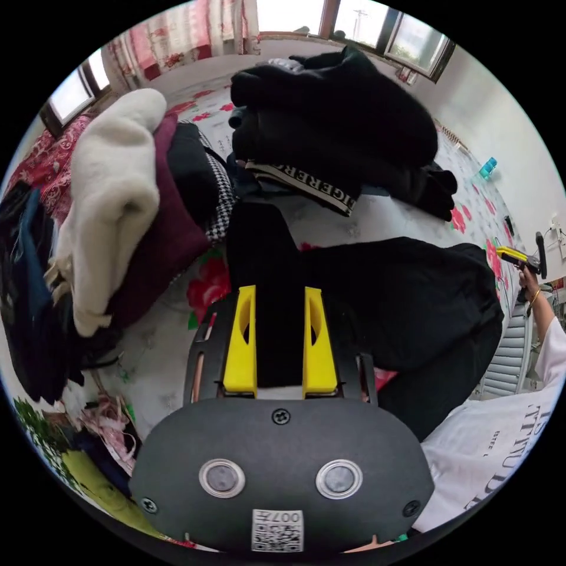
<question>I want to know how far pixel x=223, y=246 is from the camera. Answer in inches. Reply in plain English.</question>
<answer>From where the picture was taken, pixel x=223, y=246 is about 13.4 in away.</answer>
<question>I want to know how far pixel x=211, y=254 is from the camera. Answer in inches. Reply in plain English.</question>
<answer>From where the picture was taken, pixel x=211, y=254 is about 12.7 in away.</answer>
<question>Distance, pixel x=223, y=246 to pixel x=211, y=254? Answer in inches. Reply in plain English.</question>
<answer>Straight-line distance, pixel x=223, y=246 to pixel x=211, y=254: 1.3 in.</answer>
